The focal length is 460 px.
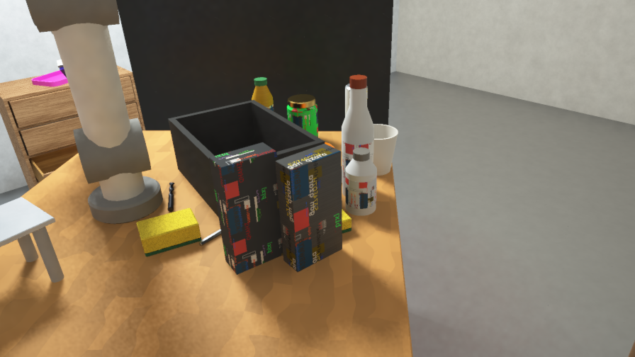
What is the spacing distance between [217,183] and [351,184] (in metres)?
0.26

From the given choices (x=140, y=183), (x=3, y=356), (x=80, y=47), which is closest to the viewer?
(x=3, y=356)

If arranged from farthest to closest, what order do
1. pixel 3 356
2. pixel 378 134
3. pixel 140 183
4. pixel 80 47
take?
pixel 378 134
pixel 140 183
pixel 80 47
pixel 3 356

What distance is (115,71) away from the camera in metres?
0.73

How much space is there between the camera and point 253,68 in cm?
135.8

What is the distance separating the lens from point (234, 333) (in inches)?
23.34

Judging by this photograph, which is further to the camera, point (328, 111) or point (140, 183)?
point (328, 111)

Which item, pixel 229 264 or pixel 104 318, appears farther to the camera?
pixel 229 264

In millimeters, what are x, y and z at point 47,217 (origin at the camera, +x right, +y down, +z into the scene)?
(-391, 57, 663)

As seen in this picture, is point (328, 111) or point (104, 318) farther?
point (328, 111)

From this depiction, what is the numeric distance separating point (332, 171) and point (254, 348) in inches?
10.29

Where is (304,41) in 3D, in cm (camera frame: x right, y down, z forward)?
(-3.7, -39.2, 130.6)

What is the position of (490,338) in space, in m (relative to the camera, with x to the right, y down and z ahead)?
(0.603, 0.559, 1.590)

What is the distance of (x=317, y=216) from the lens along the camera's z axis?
0.68 meters

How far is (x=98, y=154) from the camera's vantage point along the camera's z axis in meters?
0.78

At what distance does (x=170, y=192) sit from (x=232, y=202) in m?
0.32

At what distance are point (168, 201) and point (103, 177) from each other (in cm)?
12.6

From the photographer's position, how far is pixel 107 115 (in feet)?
2.46

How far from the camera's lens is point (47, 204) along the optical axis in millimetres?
905

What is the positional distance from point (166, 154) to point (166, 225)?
1.245 feet

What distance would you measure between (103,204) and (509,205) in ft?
6.74

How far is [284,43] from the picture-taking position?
1315 mm

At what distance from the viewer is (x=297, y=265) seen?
2.261 feet
